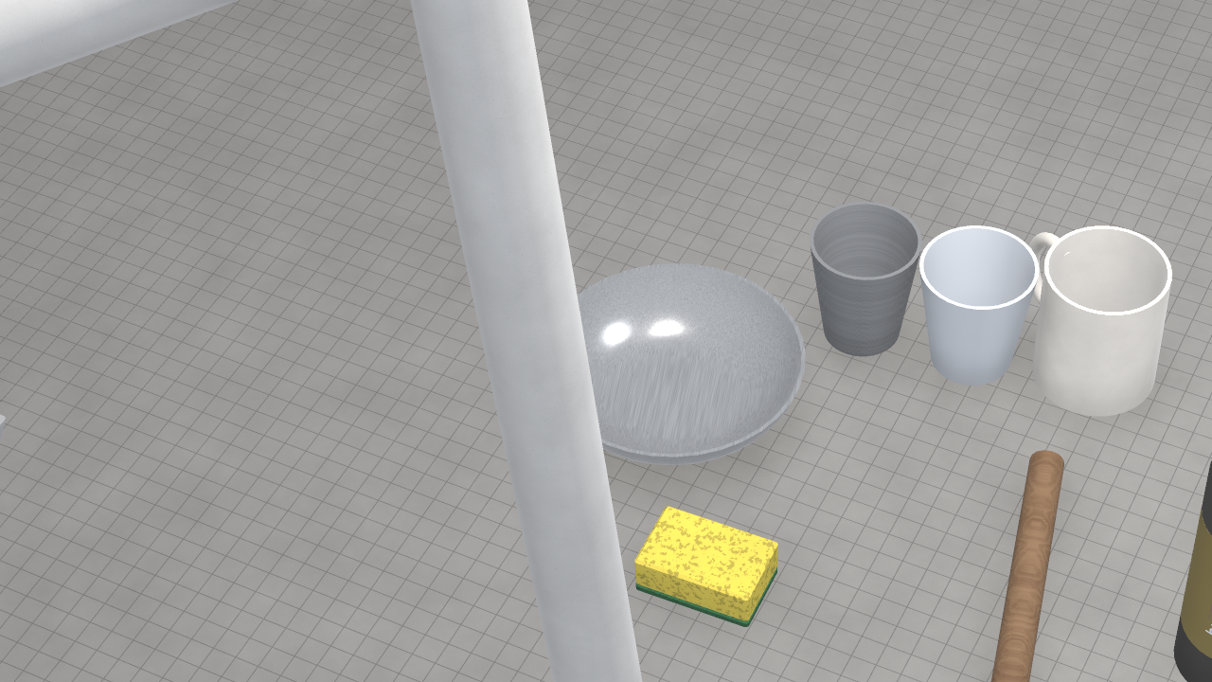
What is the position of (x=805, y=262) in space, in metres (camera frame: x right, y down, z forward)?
(0.156, -0.061, 2.049)

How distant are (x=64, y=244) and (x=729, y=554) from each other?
633mm

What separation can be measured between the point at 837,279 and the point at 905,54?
1.219 feet

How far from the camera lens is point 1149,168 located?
6.914ft

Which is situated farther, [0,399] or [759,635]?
[0,399]

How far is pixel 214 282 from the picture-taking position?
6.755 feet

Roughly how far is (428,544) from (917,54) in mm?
648

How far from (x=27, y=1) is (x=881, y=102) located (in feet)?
3.78

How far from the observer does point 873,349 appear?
6.468ft

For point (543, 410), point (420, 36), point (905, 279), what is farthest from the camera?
point (905, 279)

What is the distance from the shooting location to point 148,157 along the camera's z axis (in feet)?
7.09

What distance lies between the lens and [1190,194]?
208.5 centimetres

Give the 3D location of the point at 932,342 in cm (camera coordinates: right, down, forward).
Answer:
(24.2, 0.1, 194.5)

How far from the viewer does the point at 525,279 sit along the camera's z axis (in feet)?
3.94

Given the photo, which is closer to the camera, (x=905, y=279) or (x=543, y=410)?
(x=543, y=410)

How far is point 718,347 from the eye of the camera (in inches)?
77.94

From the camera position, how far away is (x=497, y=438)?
1.94 metres
